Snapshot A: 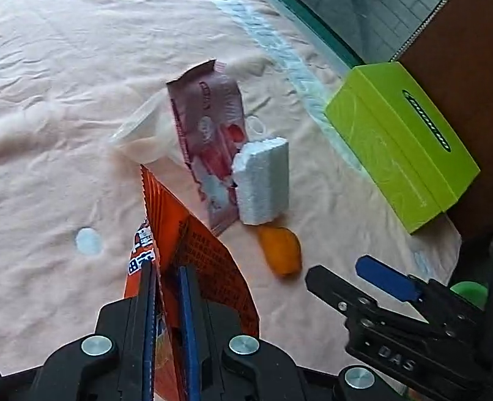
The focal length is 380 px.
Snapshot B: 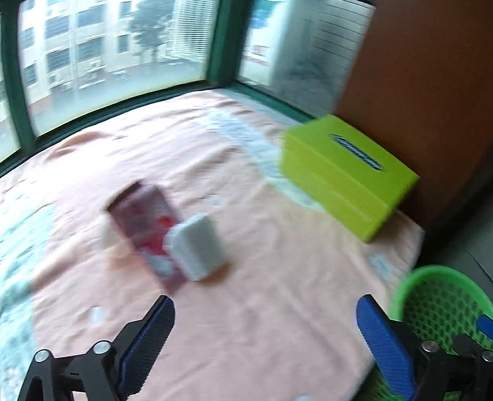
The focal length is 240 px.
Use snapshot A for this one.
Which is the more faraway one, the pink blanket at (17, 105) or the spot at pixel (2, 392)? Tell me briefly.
the pink blanket at (17, 105)
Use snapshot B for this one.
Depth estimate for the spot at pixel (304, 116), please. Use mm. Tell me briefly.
Roughly 651 millimeters from the viewpoint.
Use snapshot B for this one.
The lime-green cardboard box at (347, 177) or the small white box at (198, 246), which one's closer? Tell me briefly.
It looks like the small white box is nearer.
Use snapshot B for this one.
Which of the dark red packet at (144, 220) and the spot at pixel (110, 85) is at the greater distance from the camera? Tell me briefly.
It's the spot at pixel (110, 85).
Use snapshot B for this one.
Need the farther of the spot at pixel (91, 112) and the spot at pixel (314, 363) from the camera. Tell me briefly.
The spot at pixel (91, 112) sits farther back.
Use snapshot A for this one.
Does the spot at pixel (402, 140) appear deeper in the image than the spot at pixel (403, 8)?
No
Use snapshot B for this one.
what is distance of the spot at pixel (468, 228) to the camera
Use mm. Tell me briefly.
The depth is 518 millimeters.
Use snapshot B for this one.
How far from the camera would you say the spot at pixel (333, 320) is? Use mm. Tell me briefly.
Roughly 253 millimeters.
